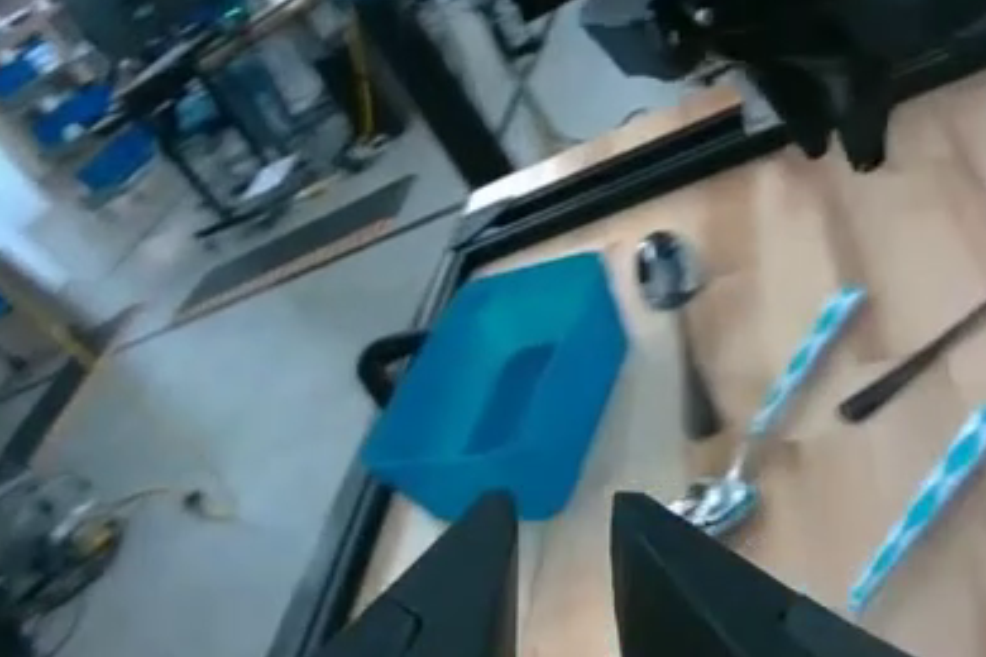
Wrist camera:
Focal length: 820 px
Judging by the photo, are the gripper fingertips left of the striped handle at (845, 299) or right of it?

Left.

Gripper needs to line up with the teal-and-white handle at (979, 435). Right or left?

Right.

